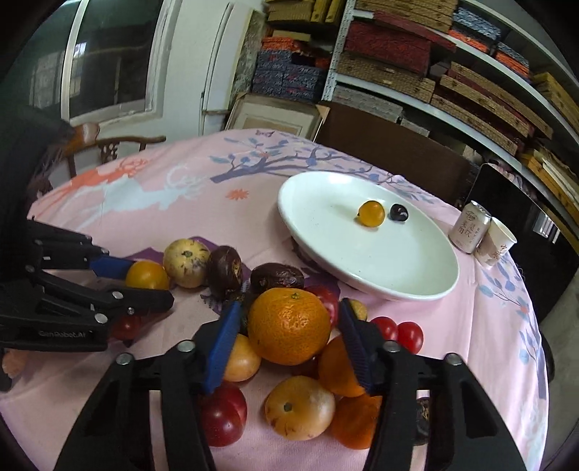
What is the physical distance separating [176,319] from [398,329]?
7.14 inches

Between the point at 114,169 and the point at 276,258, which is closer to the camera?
the point at 276,258

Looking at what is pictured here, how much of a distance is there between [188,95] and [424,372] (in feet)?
4.99

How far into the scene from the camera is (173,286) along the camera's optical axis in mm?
173

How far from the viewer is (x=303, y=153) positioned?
508mm

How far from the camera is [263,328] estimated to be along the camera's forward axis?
0.346 feet

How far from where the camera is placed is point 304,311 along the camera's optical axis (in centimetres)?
10.8

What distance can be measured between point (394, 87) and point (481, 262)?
992 mm

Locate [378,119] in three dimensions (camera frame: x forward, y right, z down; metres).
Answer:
(0.962, 0.459, -0.665)

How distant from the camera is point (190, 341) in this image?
77mm

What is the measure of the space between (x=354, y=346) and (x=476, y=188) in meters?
1.13

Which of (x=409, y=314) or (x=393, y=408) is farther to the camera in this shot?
(x=409, y=314)

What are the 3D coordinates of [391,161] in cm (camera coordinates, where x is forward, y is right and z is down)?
(101.4, 52.2, -44.5)

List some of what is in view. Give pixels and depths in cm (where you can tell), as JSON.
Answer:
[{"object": "big orange", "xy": [289, 326], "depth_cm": 10.3}, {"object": "paper cup", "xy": [495, 242]}, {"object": "drink can", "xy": [469, 231], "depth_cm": 31.4}, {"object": "small dark fruit", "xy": [399, 212], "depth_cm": 32.5}]

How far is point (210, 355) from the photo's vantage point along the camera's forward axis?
72 millimetres

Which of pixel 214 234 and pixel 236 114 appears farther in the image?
pixel 236 114

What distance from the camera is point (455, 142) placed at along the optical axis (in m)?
0.85

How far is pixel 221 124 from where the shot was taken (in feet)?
4.49
